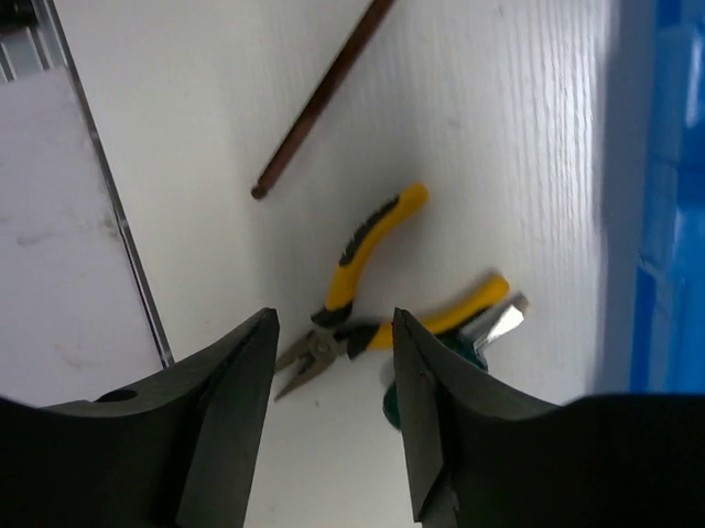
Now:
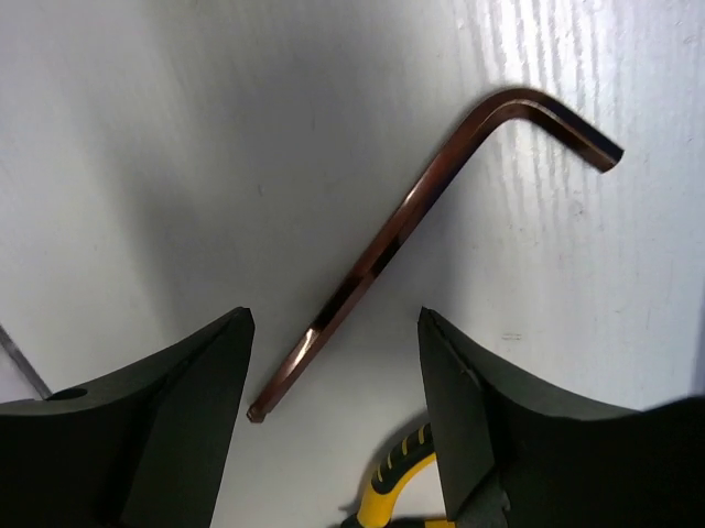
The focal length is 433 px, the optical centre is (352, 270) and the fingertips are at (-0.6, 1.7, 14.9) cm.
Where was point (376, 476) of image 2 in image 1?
[342, 253]
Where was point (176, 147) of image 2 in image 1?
out of view
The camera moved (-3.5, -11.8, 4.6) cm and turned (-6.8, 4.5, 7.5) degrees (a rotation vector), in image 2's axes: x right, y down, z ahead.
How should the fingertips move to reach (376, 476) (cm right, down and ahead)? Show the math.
Same point in image 1: (342, 253)
Lens distortion: small
Without the rotation = (342, 253) rotated by (6.8, -4.5, -7.5) degrees = (302, 205)
Disparity in y = 205 - 476 = -271 px
Pixels from centre = 205 - 270 = -65 px
Depth = (focal length × move down - pixels from centre × move ahead) / disparity = (433 × (-11.8) - (-65) × 4.6) / (-271) = (-5109.4 - (-299)) / (-271) = -4810.4 / (-271) = 17.8 cm
Right of the camera = (x - centre x) × depth / focal length = (376 - 352) × 17.8 / 433 = 1.0 cm
Down from the camera = (y - centre y) × depth / focal length = (476 - 270) × 17.8 / 433 = 8.5 cm
Offset = (right, down, depth) - fingertips = (1.0, 8.5, 17.8) - (-0.6, 1.7, 14.9) = (1.6, 6.8, 2.9) cm
Would closing now pinch that exact spot? no
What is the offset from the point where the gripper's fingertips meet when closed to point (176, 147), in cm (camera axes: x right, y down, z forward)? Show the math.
Same point in image 1: out of view, so can't triangulate
Depth ≈ 13.1 cm
Right of the camera = (x - centre x) × depth / focal length = (176 - 352) × 13.1 / 433 = -5.3 cm
Down from the camera = (y - centre y) × depth / focal length = (147 - 270) × 13.1 / 433 = -3.7 cm
Offset = (right, down, depth) - fingertips = (-5.3, -3.7, 13.1) - (-0.6, 1.7, 14.9) = (-4.7, -5.4, -1.8) cm
Would closing now pinch that exact spot? no
